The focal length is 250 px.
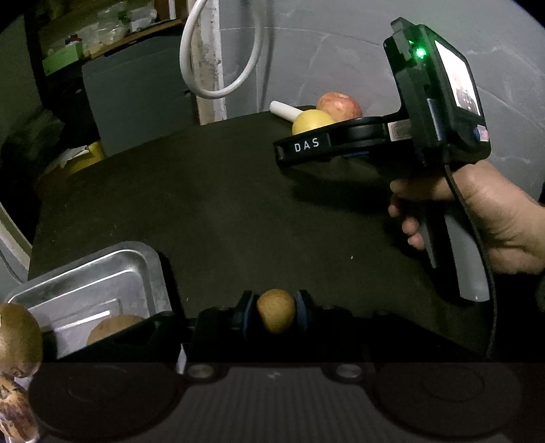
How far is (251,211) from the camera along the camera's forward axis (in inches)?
9.19

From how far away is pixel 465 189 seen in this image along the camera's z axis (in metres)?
0.116

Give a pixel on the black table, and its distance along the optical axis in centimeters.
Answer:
[221,204], 23.9 centimeters

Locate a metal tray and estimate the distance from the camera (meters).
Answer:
(136, 258), 0.183 meters

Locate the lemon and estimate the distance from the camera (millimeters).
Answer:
(312, 121), 262 millimeters

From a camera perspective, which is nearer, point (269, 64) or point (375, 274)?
point (375, 274)

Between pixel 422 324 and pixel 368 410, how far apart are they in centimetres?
15.4

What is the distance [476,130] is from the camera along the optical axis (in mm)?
111

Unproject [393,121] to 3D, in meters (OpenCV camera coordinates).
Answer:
(0.073, -0.071, 0.134)

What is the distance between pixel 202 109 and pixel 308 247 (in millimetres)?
578

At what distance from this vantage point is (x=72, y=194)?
0.253 m

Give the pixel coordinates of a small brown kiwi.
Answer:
(276, 310)

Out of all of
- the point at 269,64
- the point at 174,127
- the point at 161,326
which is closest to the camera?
the point at 161,326

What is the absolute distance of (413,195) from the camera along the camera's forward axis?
6.06 inches

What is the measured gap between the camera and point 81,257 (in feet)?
0.632

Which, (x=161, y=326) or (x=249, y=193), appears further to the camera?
(x=249, y=193)

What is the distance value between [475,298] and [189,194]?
0.270 m

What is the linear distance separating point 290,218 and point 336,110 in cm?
19.2

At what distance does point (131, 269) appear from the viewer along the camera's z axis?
7.24 inches

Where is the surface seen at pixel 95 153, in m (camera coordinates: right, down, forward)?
(-1.037, -0.471, 1.121)

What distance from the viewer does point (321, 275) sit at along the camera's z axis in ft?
0.627
